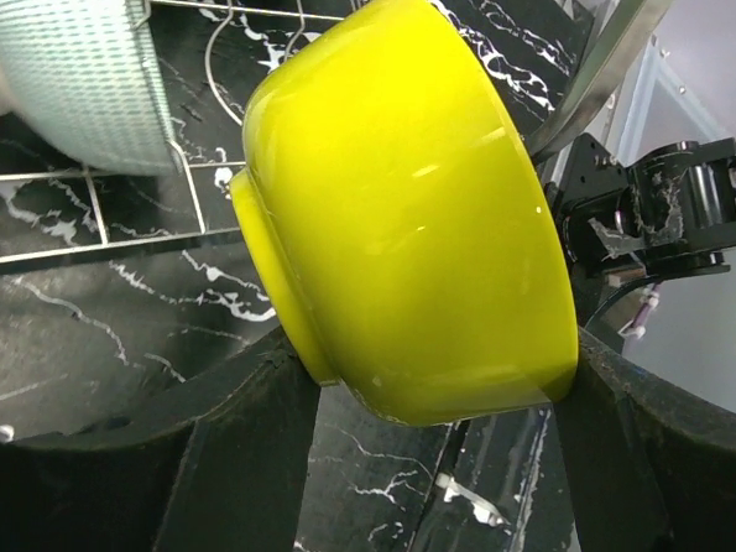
Query: How long do you think the yellow bowl is in meters? Digits only.
Result: 0.086
